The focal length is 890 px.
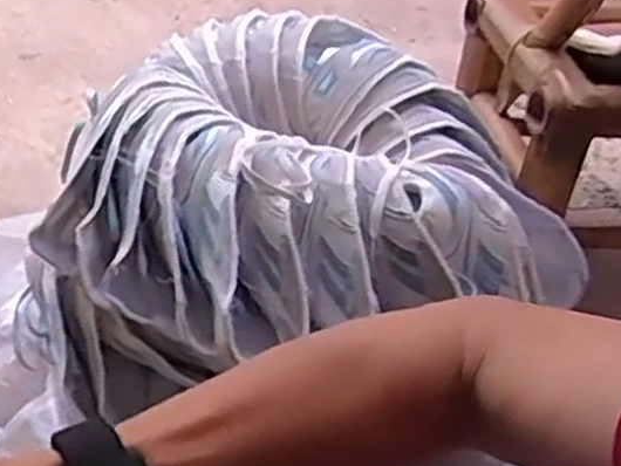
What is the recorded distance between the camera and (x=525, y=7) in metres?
1.048

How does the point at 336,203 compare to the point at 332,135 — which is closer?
the point at 336,203

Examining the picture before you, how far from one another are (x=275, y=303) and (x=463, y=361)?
38.0 cm

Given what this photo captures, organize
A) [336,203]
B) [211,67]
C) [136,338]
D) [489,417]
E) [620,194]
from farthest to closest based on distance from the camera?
[620,194] > [211,67] > [136,338] > [336,203] > [489,417]

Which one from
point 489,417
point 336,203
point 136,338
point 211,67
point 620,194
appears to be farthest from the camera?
point 620,194

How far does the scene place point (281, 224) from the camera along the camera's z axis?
728 mm

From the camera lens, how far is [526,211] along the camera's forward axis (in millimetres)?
853

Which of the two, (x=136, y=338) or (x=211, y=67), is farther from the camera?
(x=211, y=67)

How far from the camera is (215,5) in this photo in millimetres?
1596

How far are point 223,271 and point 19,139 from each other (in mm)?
689

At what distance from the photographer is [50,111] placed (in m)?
1.334

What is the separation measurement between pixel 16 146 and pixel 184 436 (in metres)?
1.008

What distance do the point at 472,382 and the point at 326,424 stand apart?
0.205 ft

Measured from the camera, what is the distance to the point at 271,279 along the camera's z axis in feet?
2.426

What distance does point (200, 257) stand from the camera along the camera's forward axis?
745 millimetres

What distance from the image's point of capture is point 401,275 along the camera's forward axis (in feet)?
2.465

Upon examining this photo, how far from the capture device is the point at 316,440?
37.5cm

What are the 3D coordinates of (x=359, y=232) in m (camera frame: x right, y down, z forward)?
(0.040, -0.001, 0.736)

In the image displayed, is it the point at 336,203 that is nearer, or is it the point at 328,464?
the point at 328,464

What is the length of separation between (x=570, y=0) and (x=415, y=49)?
0.744 m

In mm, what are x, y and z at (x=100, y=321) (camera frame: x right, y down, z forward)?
(-201, 84, 851)

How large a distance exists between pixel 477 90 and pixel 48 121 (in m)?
0.629

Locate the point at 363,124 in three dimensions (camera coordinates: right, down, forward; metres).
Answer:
(0.054, -0.110, 0.904)
